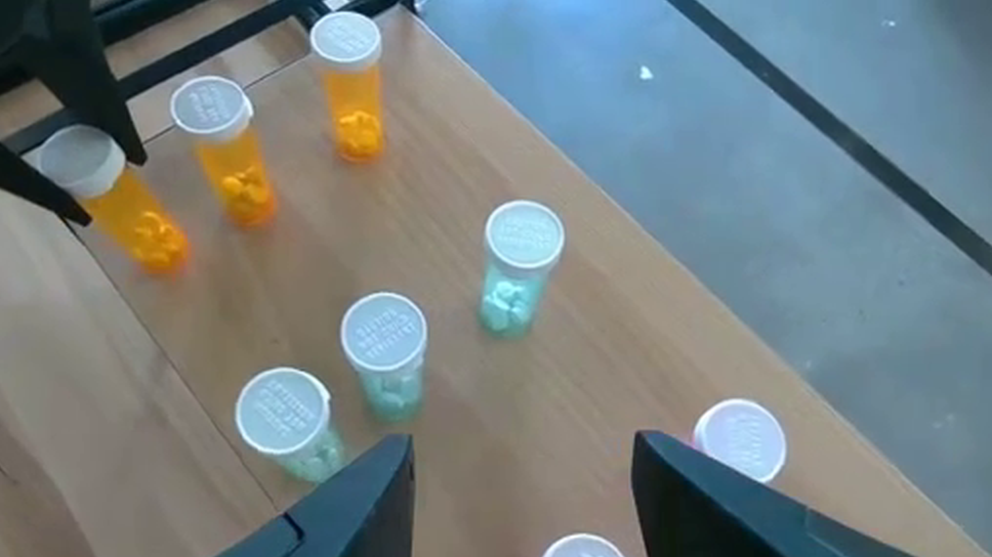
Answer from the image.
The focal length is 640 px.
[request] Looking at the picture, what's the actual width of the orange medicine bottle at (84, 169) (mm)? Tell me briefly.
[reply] Looks like 23 millimeters.
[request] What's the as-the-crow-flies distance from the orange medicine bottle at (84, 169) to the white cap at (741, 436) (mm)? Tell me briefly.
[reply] Somewhere around 233 millimeters.
